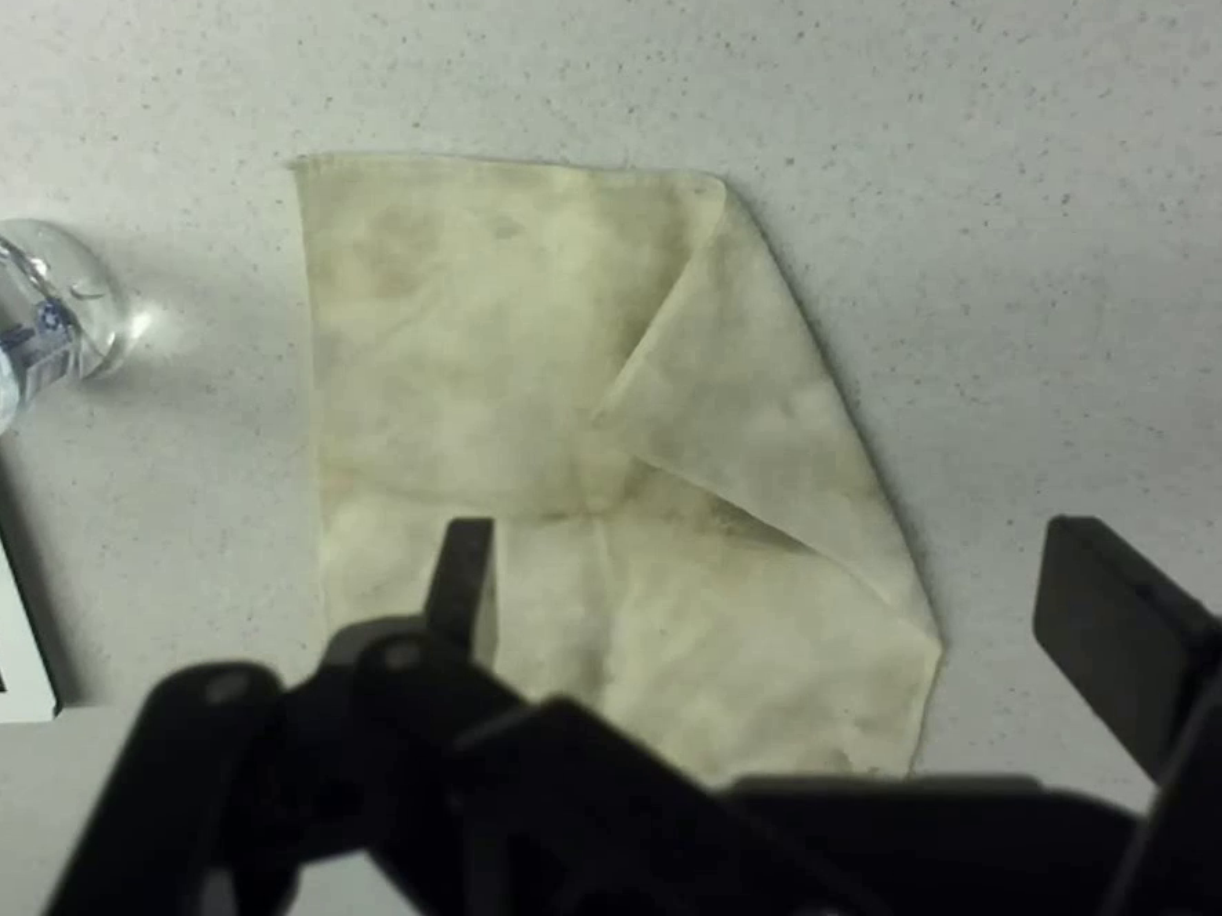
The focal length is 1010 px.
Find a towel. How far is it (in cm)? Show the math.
Pixel: (563, 435)
Edges: (315, 476), (869, 454)
Size in pixels = √((869 - 315)² + (476 - 454)²) = 554 px
True size ≈ 24.1 cm
Distance = focal length · true size / size in pixels = 1010 · 24.1 / 554 = 43.9 cm
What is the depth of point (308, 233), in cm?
40.7
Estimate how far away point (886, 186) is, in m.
0.378
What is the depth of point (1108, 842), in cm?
8.8
